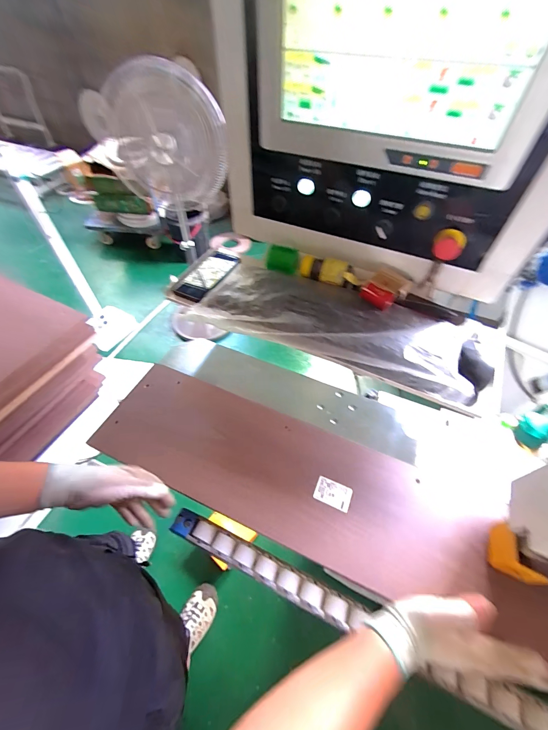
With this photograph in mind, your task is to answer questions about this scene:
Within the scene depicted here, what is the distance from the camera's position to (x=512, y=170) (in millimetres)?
436

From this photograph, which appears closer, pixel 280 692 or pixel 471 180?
pixel 280 692

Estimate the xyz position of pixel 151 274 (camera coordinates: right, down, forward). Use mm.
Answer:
(-955, -709, 2344)

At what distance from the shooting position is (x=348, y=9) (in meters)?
0.42

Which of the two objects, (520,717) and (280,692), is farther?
(520,717)

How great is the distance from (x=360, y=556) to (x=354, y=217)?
593 mm

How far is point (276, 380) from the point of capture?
2.158 feet

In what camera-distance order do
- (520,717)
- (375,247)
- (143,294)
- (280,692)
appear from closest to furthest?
1. (280,692)
2. (520,717)
3. (375,247)
4. (143,294)

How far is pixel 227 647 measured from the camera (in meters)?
1.10

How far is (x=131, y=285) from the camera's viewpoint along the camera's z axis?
2.33 meters

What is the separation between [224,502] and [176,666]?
0.25m

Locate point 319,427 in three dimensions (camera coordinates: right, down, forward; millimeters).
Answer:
(91, 125, 596)

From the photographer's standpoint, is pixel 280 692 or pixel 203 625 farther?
pixel 203 625

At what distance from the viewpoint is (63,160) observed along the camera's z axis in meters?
2.11

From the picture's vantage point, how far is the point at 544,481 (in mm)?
418

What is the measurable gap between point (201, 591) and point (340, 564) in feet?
3.33

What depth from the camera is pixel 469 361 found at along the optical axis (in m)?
0.49

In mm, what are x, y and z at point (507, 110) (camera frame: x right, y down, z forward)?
(317, -346, 407)

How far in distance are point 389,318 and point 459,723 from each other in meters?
1.45

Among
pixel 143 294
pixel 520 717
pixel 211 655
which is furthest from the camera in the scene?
pixel 143 294

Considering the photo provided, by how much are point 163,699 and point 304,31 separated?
0.96 metres

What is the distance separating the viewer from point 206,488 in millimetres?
519

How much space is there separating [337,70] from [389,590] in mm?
780
